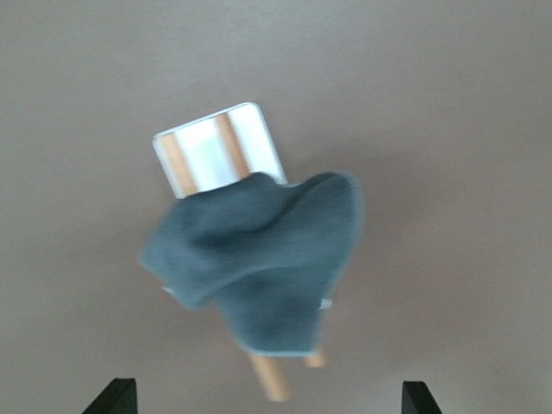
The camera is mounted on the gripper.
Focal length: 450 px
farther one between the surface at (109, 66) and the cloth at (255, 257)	the surface at (109, 66)
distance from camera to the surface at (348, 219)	36.8 cm
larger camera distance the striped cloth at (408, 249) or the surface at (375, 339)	no striped cloth visible
